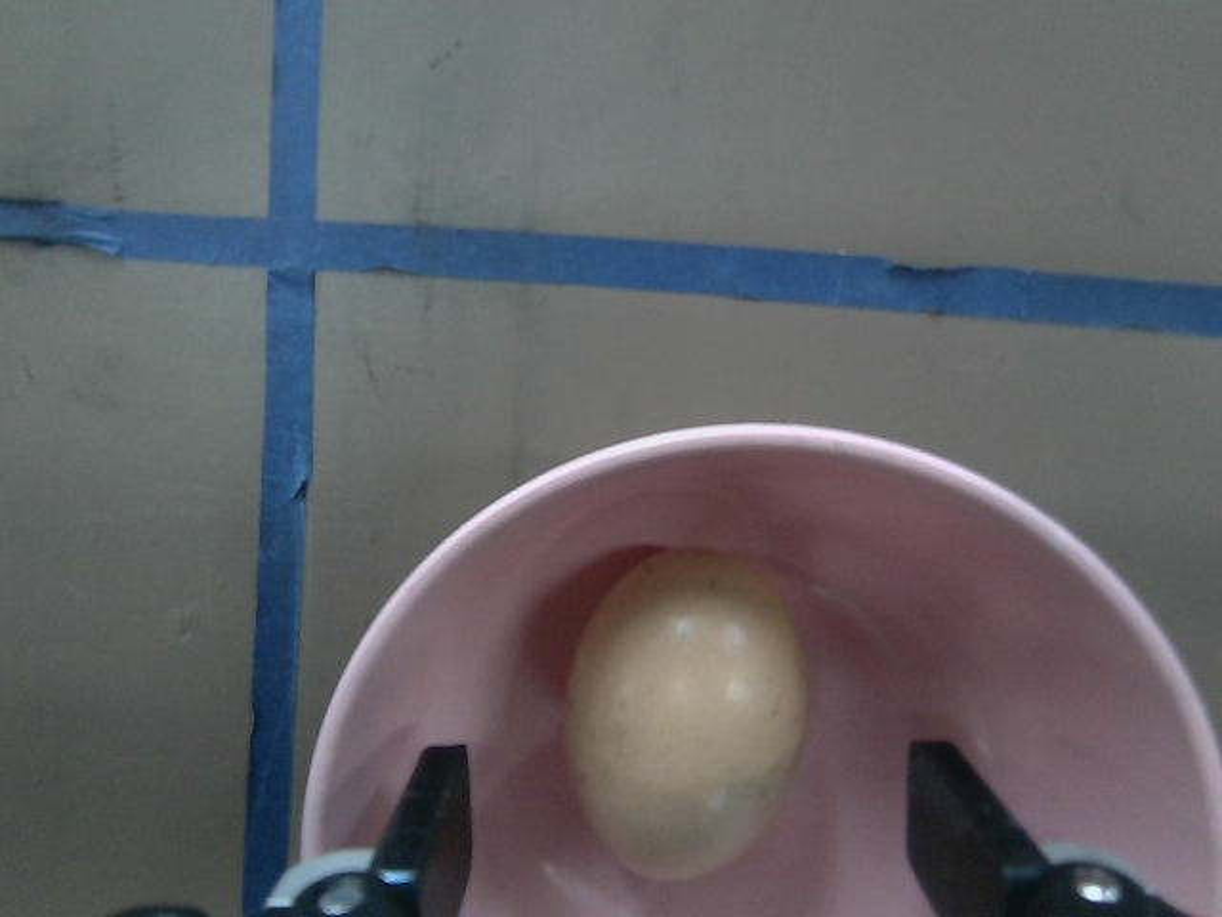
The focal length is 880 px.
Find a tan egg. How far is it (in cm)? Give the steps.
Pixel: (684, 726)
Opposite edges: (687, 551), (687, 877)
Size in pixels = 877 - 551 = 326 px
True size ≈ 5.6 cm
Distance from the camera = focal length · true size / size in pixels = 880 · 5.6 / 326 = 15.1 cm
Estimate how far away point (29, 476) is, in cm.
19.0
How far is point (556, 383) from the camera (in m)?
0.180
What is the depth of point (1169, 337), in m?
0.171
